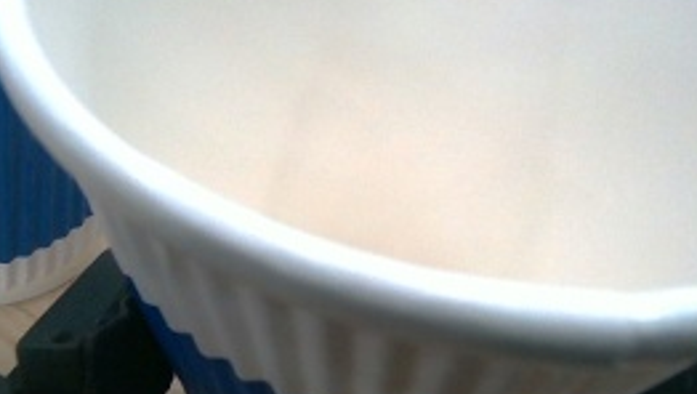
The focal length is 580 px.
Of the two, the spot at pixel [418, 291] and the spot at pixel [107, 358], the one nearest the camera is the spot at pixel [418, 291].
The scene depth at the spot at pixel [27, 374] is 6.0 centimetres.
The distance from the camera to the spot at pixel [107, 350] comes out to 6.3 centimetres.
The estimated depth of the spot at pixel [41, 344] from the camera is 6.0 centimetres.
In the real scene, the spot at pixel [107, 358] and the spot at pixel [418, 291] are separated by 4.6 centimetres, point to point.
